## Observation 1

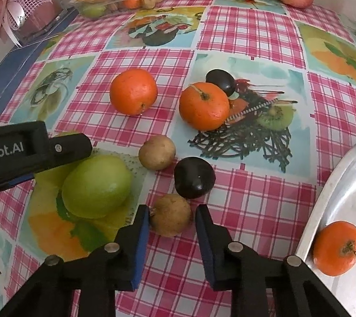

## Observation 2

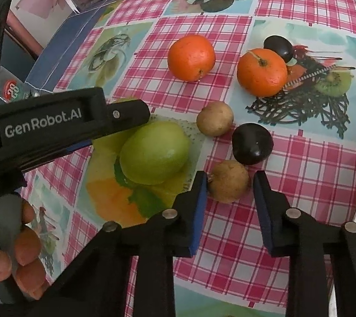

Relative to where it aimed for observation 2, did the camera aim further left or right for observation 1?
Right.

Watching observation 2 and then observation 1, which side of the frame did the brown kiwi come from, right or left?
Right.

